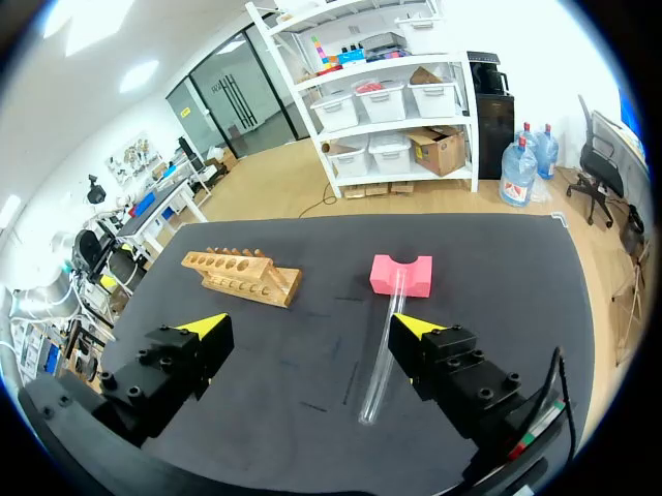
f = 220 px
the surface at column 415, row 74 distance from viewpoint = 105.5 centimeters.
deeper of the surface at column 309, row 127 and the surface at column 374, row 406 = The surface at column 309, row 127.
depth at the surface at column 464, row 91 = 107.1 centimeters.
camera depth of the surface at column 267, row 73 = 264.3 centimeters.
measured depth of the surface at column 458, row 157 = 123.0 centimeters.
